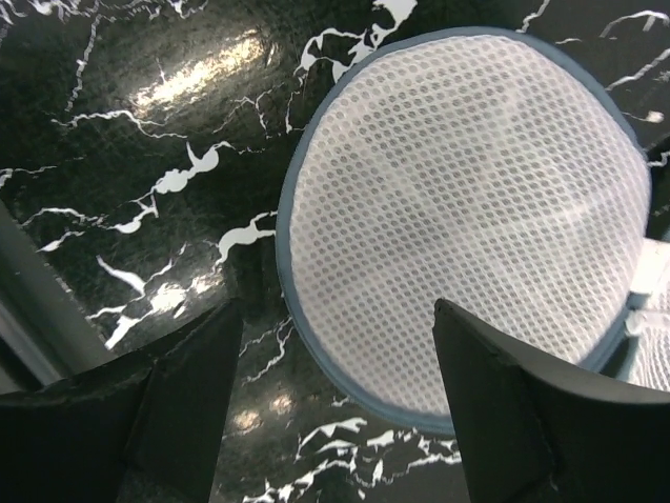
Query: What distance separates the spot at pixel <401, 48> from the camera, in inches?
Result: 5.9
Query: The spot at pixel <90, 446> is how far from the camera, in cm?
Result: 6.1
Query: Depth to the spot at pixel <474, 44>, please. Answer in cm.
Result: 14.8
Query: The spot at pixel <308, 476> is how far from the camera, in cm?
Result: 20.9
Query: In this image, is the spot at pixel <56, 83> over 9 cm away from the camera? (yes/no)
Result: Yes
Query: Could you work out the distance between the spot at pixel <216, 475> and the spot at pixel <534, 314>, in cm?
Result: 17.3
